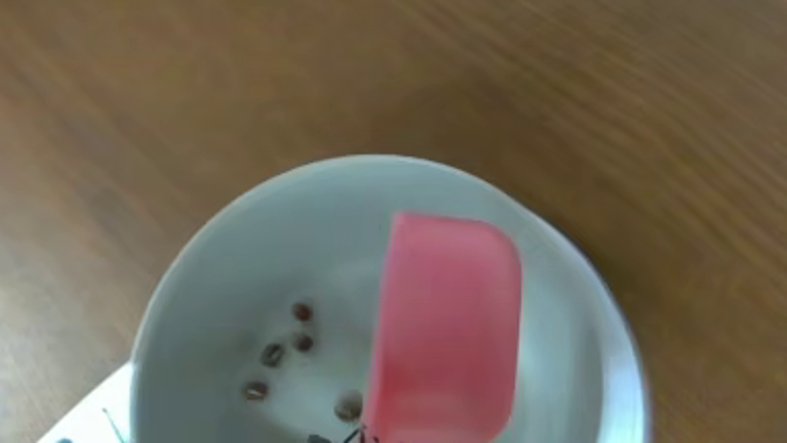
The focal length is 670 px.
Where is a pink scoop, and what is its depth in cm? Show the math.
Pixel: (450, 295)
Edge pixels: (378, 325), (515, 344)
Size in the image = √((515 - 378)² + (344 - 325)²) = 138 px
Physical size ≈ 2.3 cm
Distance = focal length × physical size / size in the image = 670 × 2.3 / 138 = 11.2 cm
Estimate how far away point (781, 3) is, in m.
0.280
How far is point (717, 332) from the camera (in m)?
0.232
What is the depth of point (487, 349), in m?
0.109
